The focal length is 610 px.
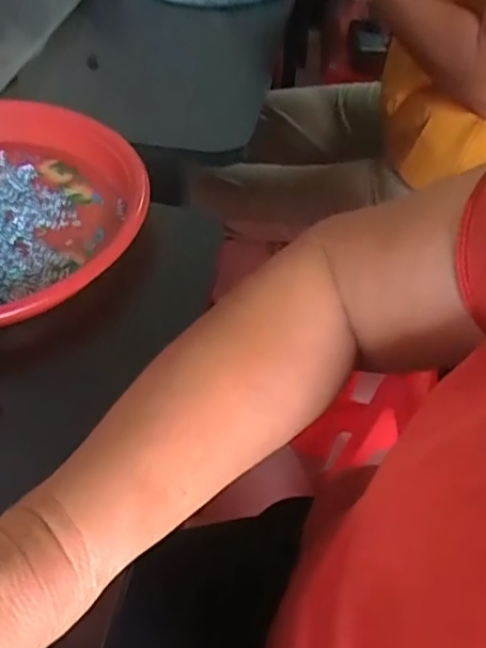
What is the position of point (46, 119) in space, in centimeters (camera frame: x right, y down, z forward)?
(-15.6, -16.1, 49.3)

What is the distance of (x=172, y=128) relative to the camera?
876mm

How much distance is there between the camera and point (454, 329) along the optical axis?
0.937 ft

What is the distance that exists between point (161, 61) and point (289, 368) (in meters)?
0.604

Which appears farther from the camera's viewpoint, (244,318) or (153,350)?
(153,350)

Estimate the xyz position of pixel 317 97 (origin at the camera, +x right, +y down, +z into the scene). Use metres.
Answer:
(0.109, -0.329, 0.917)

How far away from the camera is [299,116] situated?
3.049 feet

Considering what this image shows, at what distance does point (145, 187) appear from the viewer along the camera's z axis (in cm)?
44.1

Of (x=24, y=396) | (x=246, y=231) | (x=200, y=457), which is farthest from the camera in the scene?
(x=246, y=231)

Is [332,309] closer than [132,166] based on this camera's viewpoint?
Yes

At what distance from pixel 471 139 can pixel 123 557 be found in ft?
2.027

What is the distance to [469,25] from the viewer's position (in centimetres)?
63.9

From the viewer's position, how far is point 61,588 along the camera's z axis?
0.218 metres

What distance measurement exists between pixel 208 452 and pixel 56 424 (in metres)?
0.220

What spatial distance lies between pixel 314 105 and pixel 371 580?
2.595 ft

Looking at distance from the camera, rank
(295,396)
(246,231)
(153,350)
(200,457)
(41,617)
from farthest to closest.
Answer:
(246,231)
(153,350)
(295,396)
(200,457)
(41,617)

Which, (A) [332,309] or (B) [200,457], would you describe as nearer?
(B) [200,457]

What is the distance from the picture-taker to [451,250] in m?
0.265

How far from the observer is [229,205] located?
0.848 meters

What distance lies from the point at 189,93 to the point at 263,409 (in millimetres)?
616

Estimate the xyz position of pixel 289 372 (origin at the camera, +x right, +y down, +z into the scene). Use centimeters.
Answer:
(2.3, 2.4, 30.4)

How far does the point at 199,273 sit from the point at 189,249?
2.4 cm

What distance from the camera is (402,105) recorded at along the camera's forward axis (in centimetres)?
71.3
